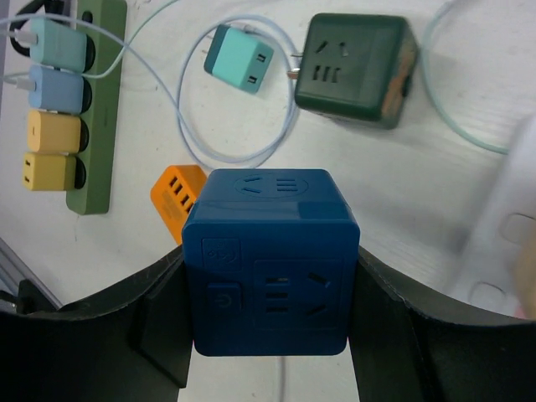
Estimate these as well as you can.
Measured across, the teal plug at (239, 59) comes to 5cm.
Relative to the camera, the teal plug at (239, 59) sits at a depth of 26cm.
